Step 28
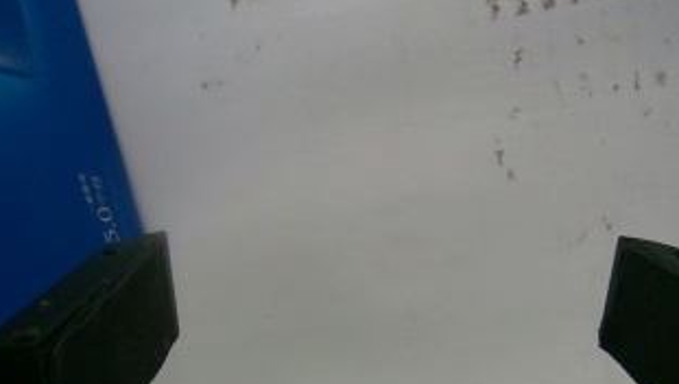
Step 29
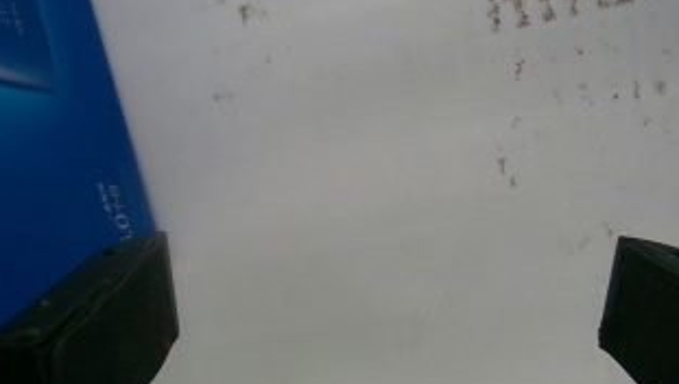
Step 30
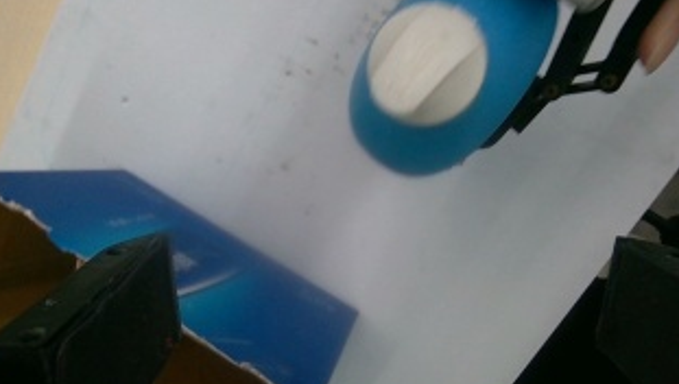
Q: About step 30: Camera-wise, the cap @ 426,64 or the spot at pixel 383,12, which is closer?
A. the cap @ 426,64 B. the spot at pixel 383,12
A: A
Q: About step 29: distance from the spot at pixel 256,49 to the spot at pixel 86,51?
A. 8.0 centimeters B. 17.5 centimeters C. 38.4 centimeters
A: A
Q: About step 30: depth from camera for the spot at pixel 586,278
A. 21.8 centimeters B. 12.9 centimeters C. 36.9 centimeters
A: C
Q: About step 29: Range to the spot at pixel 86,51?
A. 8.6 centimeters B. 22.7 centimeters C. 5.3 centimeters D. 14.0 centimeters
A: B
